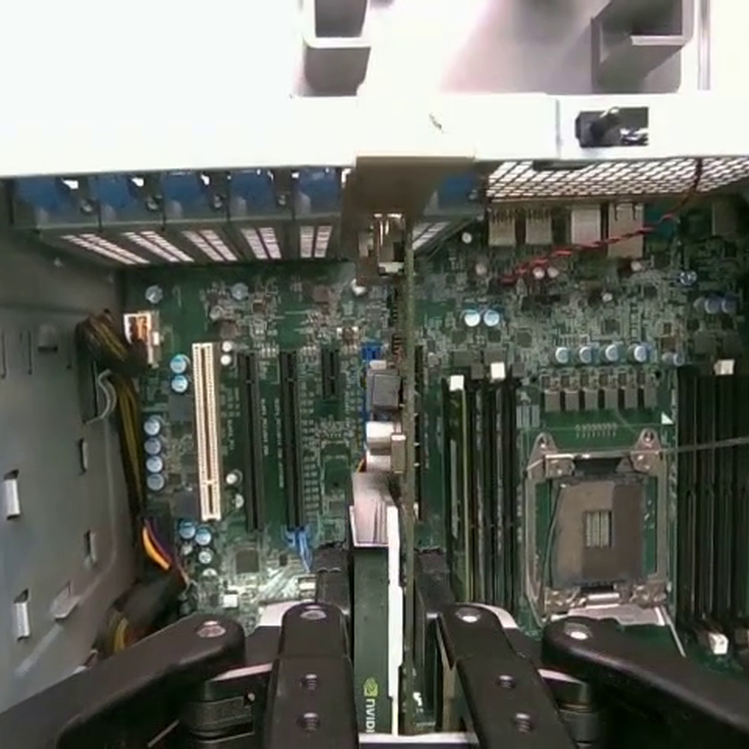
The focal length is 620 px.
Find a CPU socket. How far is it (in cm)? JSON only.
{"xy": [596, 506], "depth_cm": 31.7}
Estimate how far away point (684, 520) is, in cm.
31.9
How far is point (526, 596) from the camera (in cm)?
31.9
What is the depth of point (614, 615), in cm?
31.2
